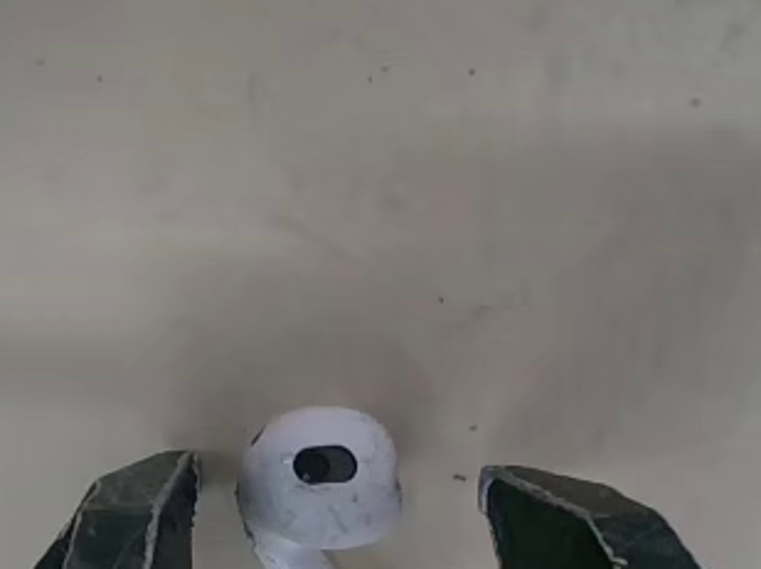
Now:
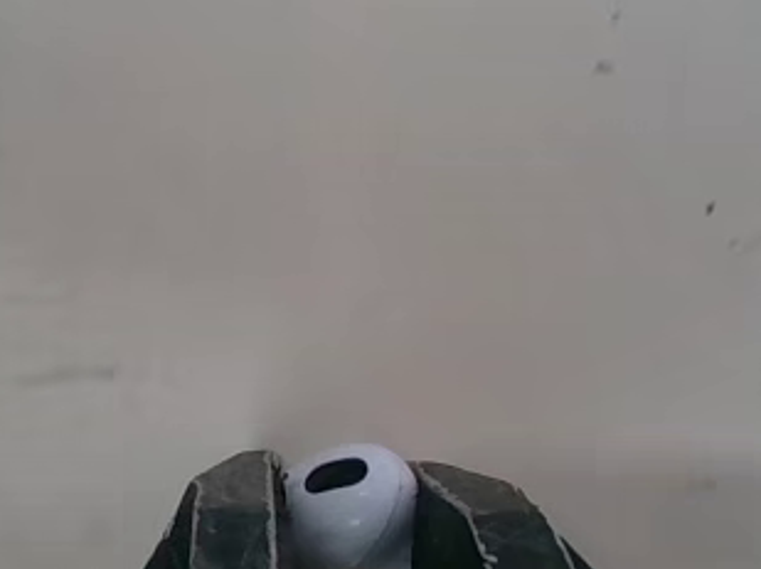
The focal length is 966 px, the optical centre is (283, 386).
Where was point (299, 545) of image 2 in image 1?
on the gripper
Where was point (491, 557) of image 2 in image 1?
on the gripper
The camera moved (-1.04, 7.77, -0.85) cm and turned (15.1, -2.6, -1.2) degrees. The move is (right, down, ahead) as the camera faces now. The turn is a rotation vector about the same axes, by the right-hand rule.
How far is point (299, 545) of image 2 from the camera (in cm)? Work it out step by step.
Same point in image 1: it moves with the camera, so can't triangulate
Depth by eye: about 9.6 cm
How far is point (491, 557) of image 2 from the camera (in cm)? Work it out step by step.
Same point in image 1: it moves with the camera, so can't triangulate
Depth by eye: about 7.6 cm
